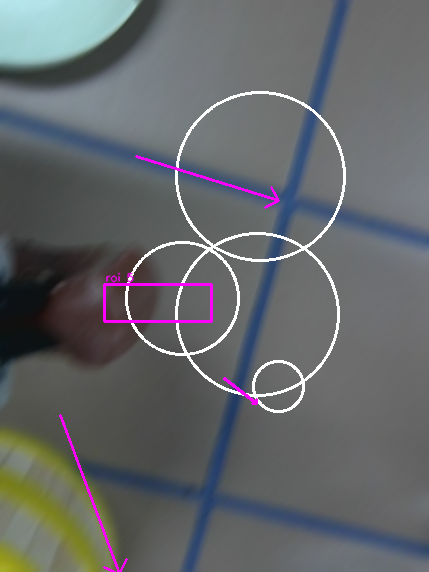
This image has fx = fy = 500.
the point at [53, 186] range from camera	363mm.
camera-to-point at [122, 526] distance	400mm.
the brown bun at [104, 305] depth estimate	144mm.
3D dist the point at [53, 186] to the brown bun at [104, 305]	248mm.
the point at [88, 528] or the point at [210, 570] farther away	The point at [210, 570].
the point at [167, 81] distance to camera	362mm.
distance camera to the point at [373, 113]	380mm.
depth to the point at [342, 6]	369mm.
